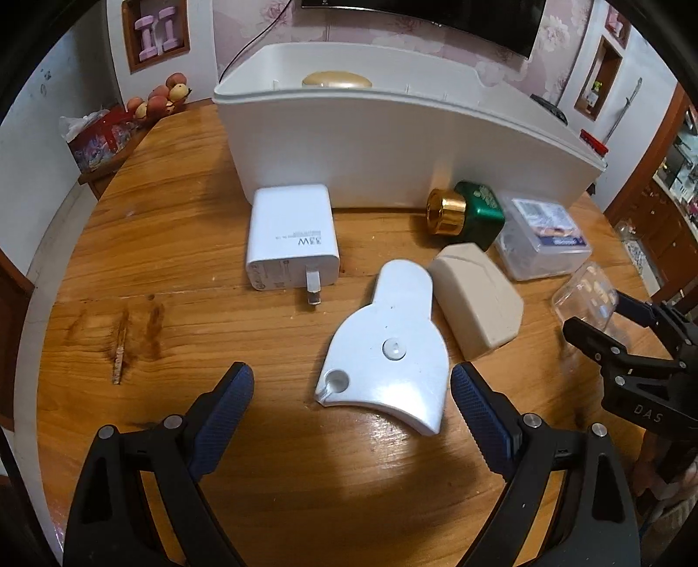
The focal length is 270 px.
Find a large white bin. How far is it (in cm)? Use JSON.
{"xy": [427, 127], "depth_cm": 11.7}
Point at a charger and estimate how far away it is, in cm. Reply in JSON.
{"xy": [292, 243], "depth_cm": 12.3}
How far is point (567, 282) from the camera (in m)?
0.168
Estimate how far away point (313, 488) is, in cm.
9.2
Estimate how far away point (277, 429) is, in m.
0.104
